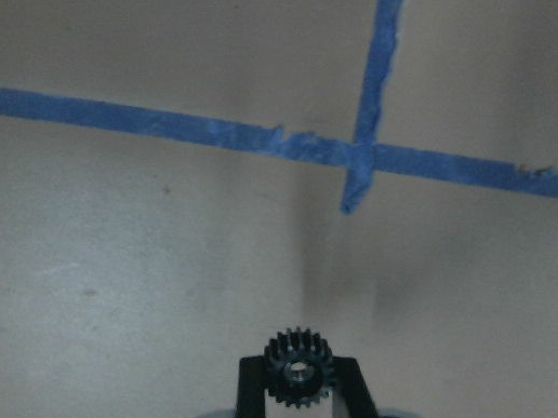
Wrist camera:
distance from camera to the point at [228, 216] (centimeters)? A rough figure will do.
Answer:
The camera is 19 centimeters from the point at [228, 216].
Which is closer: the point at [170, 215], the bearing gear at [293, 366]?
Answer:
That would be the bearing gear at [293, 366].
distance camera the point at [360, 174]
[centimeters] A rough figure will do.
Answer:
19 centimeters, roughly.
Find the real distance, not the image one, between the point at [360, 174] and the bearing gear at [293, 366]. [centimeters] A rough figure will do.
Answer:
I get 7 centimeters.
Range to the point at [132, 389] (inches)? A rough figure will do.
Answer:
That's 8 inches.
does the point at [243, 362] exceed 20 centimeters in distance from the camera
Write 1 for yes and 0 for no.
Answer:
0
